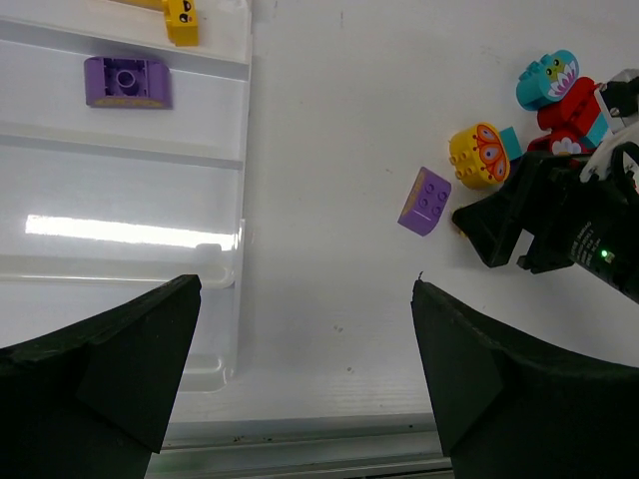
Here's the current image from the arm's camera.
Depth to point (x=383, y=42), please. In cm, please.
38.7
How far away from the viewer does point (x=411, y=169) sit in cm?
39.3
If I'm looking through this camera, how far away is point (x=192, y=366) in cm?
32.9
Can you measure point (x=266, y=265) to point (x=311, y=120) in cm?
14.1
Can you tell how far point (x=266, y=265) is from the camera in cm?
34.9
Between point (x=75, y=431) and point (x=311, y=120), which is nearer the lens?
point (x=75, y=431)
